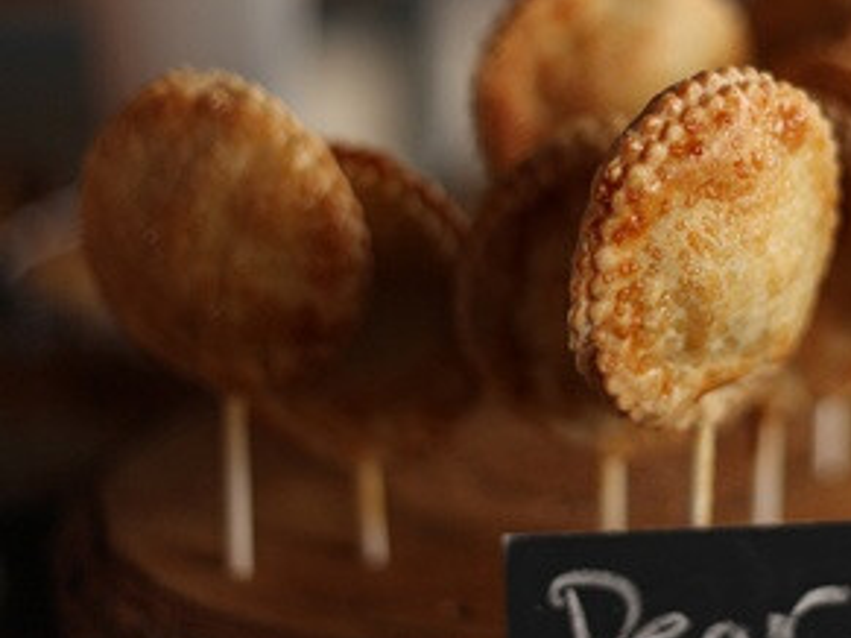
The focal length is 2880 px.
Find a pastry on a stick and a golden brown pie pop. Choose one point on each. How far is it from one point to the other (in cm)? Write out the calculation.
Pastry on a stick: at (706, 250), depth ≈ 60.3 cm
Golden brown pie pop: at (223, 253), depth ≈ 64.6 cm
Offset across the image ≈ 10.8 cm
Depth offset = 64.6 - 60.3 = 4.3 cm
Straight-line distance = sqrt(offset across the image^2 + depth offset^2) = sqrt(10.8^2 + 4.3^2) = 11.6 cm
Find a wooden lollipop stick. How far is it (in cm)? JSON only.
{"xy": [238, 490], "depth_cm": 69.5}
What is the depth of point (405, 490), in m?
0.741
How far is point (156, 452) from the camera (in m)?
0.764
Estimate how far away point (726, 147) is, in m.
0.594
